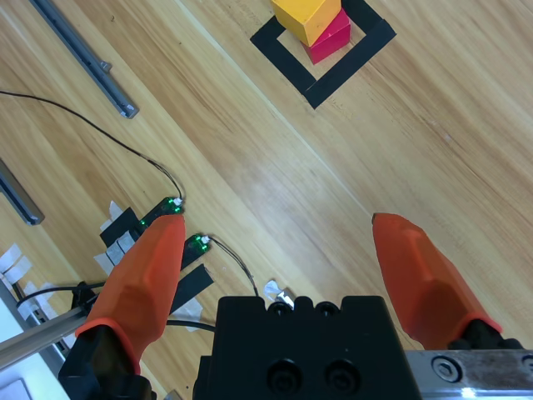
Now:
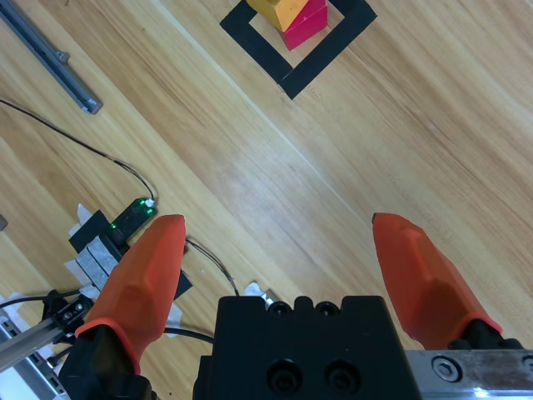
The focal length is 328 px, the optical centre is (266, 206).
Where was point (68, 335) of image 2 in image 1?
hidden
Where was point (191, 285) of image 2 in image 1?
[213, 281]
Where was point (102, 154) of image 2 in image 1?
[136, 153]
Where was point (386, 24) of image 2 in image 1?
[404, 42]
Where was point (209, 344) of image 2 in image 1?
hidden
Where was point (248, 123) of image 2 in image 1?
[273, 130]
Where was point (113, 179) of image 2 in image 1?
[144, 179]
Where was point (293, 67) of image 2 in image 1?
[316, 79]
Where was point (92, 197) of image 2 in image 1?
[123, 195]
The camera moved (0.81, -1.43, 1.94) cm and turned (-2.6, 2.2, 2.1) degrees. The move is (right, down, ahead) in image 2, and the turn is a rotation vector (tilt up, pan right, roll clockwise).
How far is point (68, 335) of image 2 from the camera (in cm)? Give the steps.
In image 1: hidden, so can't triangulate
Depth by eye ~ 36.0 cm
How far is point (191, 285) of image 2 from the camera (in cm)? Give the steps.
In image 1: (213, 281)
Lens distortion: small
Without the rotation = (213, 281) rotated by (2.6, -2.2, -2.1) degrees = (203, 268)
Parallax in y = 268 - 285 = -17 px
Pixels from centre = 268 - 206 = 62 px
Depth = (focal length * move down - pixels from centre * move ahead) / parallax = (328 * (-1.43) - 62 * 1.94) / (-17) = (-469.04 - 120.28) / (-17) = -589.32 / (-17) = 34.7 cm
